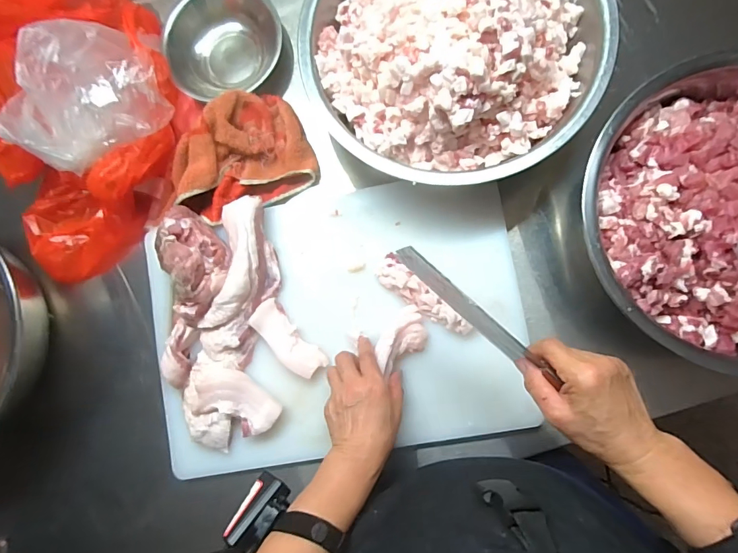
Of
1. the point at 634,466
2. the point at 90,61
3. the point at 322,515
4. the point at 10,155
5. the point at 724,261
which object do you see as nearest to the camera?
the point at 634,466

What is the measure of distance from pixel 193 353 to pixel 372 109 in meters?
0.377

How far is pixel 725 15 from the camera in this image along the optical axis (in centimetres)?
58.7

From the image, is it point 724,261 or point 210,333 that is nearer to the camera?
point 724,261

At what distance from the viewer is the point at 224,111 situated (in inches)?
20.77

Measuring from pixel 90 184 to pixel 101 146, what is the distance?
49 mm

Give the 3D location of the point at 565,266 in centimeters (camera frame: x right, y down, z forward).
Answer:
(28.8, -1.4, 61.0)

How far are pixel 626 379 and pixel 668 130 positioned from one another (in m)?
0.291

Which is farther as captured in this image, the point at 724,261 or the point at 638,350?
the point at 638,350

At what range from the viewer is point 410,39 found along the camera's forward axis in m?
0.435

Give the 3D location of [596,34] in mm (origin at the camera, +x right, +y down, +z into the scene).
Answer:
(261, -277, 477)

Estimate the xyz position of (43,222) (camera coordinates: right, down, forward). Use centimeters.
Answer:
(-43.7, -7.3, 55.9)

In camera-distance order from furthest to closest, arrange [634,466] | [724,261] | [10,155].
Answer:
[10,155], [724,261], [634,466]

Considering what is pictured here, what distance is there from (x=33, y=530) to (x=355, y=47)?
0.775m

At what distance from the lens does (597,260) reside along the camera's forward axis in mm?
444

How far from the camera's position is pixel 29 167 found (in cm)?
55.0

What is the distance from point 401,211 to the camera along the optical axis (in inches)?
21.24

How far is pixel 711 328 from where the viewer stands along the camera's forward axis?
0.458 meters

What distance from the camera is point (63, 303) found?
2.066ft

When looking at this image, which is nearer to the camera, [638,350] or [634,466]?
[634,466]

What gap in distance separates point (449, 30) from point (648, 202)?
276 millimetres

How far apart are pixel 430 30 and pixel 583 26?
203mm

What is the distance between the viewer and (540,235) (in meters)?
0.622
